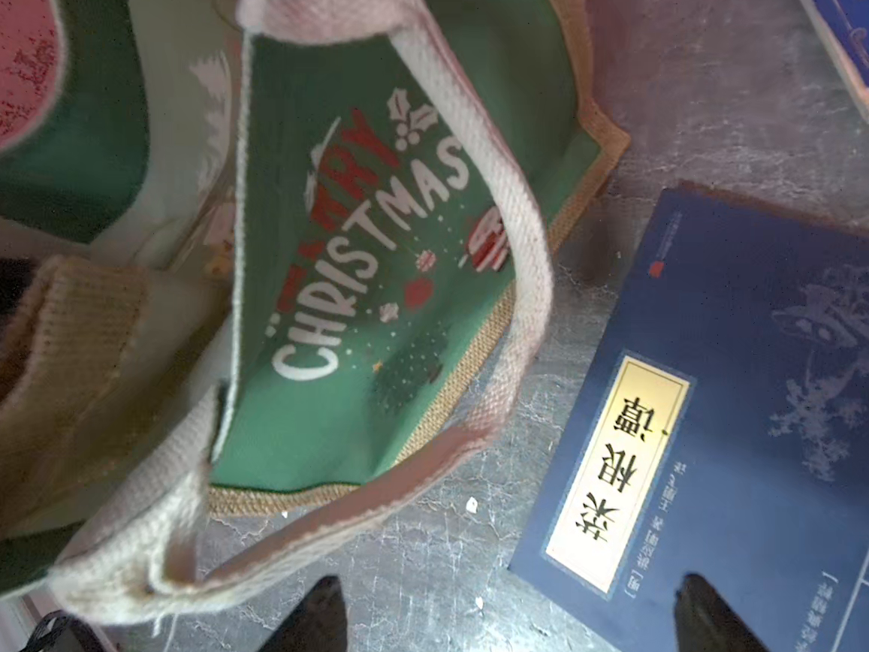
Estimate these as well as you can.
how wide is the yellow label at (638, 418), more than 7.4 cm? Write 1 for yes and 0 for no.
0
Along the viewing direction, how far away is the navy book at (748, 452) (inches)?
about 8.4 in
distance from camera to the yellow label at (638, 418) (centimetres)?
about 24.0 cm
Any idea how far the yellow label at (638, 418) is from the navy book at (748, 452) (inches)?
about 1.9 in
